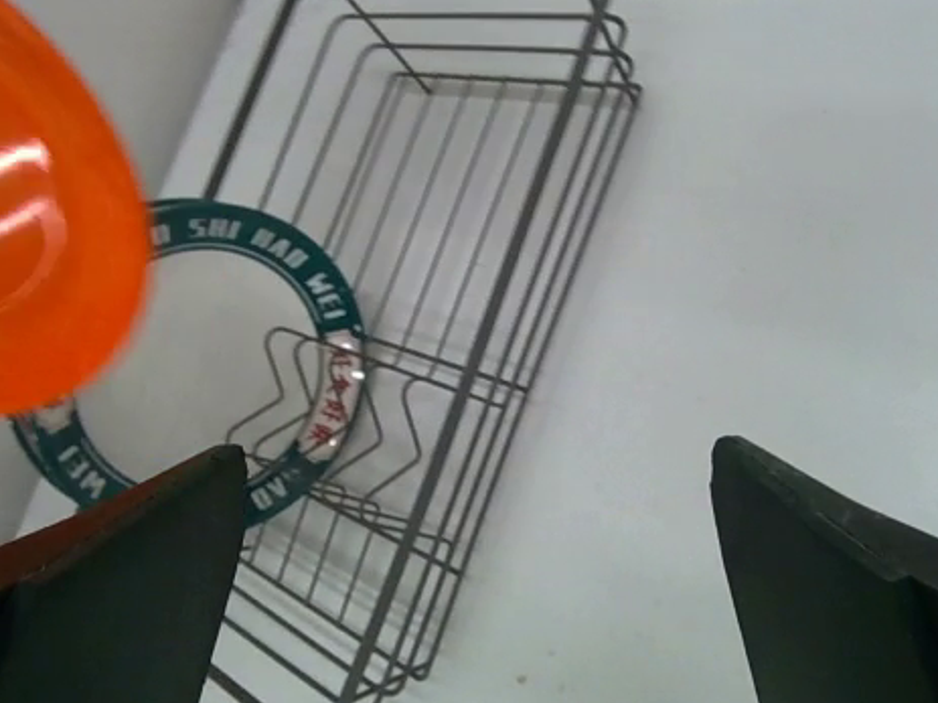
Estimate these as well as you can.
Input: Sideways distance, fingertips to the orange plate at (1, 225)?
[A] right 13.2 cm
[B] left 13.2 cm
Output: B
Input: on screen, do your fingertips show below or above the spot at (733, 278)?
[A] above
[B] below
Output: B
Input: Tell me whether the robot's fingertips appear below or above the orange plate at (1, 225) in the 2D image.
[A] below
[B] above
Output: A
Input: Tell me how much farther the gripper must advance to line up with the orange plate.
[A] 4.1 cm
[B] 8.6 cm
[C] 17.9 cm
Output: B
